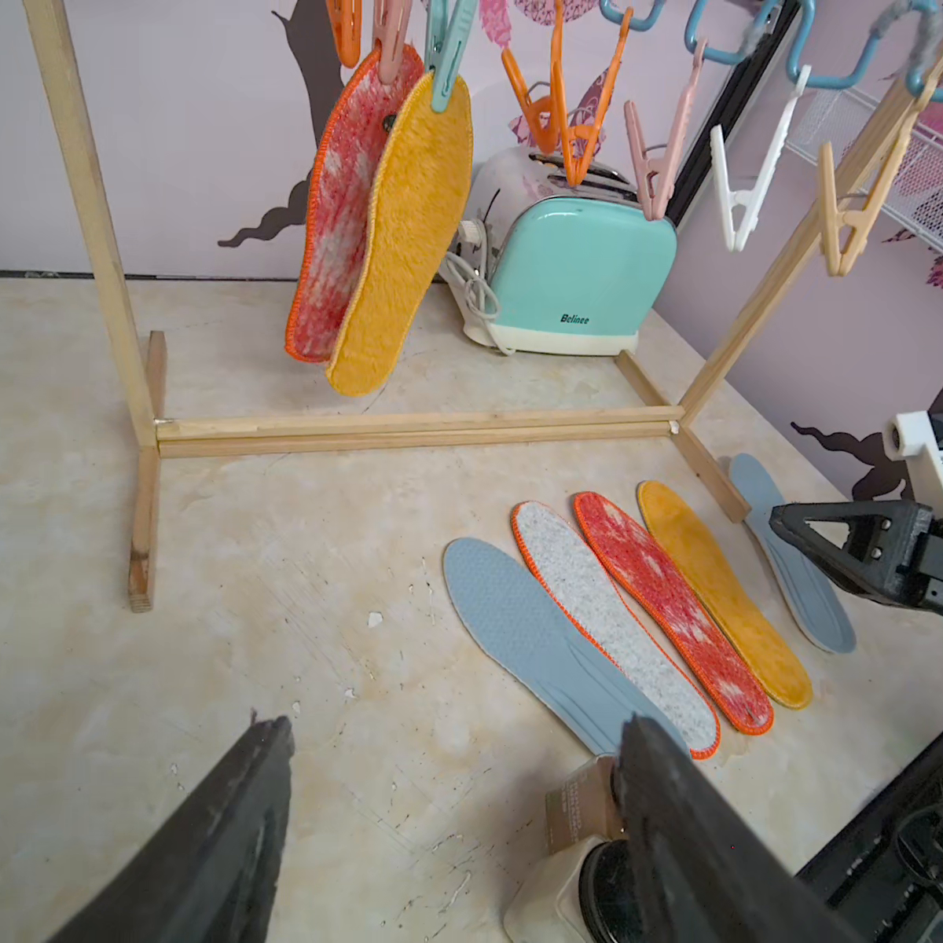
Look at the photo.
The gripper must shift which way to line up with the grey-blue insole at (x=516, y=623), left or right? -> right
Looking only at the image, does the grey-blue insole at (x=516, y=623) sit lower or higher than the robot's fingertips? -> higher
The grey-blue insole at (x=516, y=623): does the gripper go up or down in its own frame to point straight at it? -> down
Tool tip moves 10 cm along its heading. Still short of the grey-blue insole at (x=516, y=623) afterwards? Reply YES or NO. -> YES
